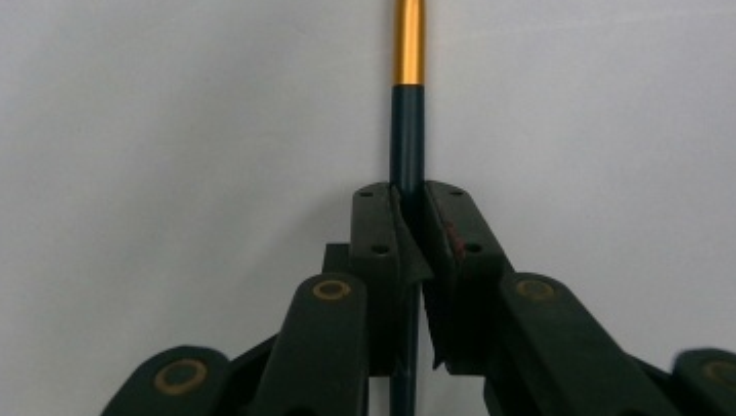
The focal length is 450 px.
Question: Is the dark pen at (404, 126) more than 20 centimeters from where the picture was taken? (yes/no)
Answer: no

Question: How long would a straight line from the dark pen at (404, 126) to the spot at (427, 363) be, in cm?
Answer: 5

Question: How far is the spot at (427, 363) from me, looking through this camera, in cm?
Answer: 10

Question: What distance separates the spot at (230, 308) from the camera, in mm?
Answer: 111

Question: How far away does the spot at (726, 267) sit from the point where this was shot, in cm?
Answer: 12

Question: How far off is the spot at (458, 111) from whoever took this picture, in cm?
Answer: 11

